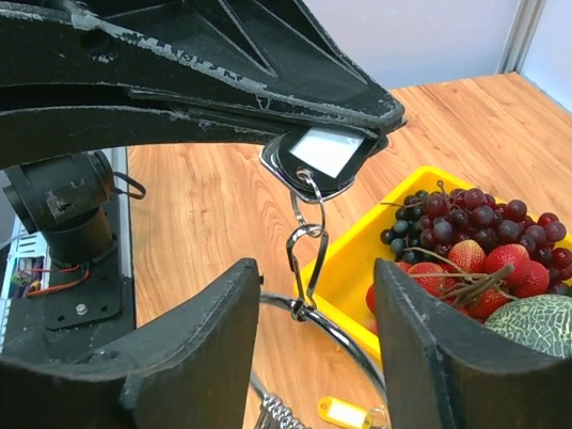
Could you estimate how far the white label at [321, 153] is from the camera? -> approximately 13.0 cm
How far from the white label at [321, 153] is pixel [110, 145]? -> approximately 6.4 cm
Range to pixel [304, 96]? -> approximately 12.5 cm
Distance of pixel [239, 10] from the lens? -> approximately 14.7 cm
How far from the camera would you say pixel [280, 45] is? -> approximately 14.0 cm
